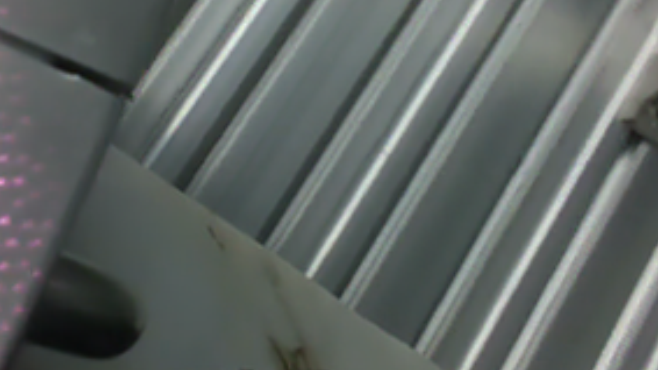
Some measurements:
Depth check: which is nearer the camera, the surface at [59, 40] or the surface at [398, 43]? the surface at [59, 40]
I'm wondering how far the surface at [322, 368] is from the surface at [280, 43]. 13.0 centimeters
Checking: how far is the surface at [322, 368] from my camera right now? 42.1 centimeters
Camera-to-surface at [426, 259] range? 44.5 centimeters
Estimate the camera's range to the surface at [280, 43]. 42.0 centimeters
